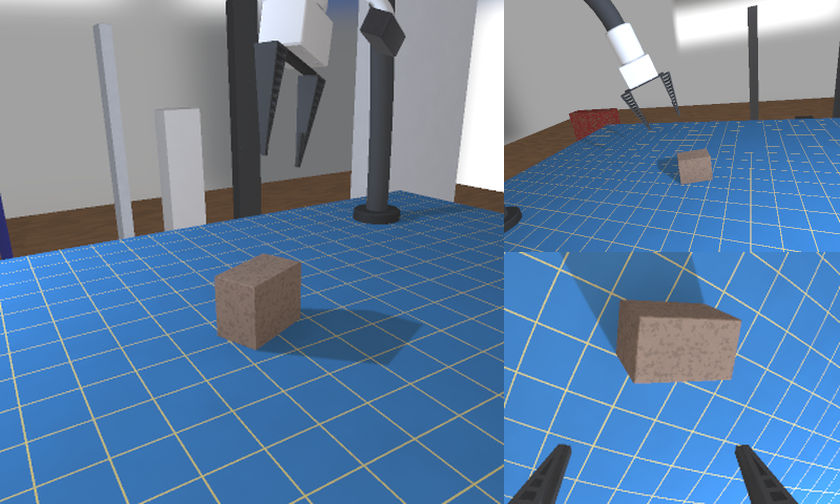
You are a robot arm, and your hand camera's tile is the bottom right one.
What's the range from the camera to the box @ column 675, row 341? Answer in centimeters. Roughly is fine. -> 24 cm
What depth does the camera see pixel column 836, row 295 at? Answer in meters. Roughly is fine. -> 0.38 m
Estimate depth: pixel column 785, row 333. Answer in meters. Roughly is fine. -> 0.37 m
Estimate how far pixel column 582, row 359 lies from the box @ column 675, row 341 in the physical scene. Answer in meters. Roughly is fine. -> 0.10 m
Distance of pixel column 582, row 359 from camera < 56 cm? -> yes
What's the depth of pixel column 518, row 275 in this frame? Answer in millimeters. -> 246 mm
